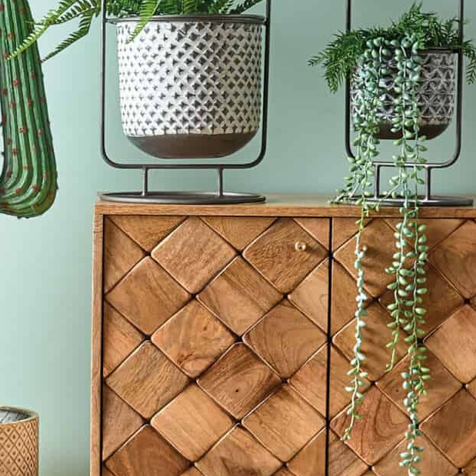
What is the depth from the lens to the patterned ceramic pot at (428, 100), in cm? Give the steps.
Edge pixels: (351, 94), (455, 94)
Actual span parallel to the image plane ≈ 16.1 cm
Span in the image = 455 - 351 = 104 px
Focal length ≈ 1390 px
Depth = focal length × actual span / span in the image = 1390 × 16.1 / 104 = 215.2 cm
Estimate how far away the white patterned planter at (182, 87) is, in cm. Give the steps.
Edge pixels: (118, 87), (262, 87)
Actual span parallel to the image plane ≈ 22.2 cm
Span in the image = 262 - 118 = 144 px
Depth = focal length × actual span / span in the image = 1390 × 22.2 / 144 = 214.3 cm
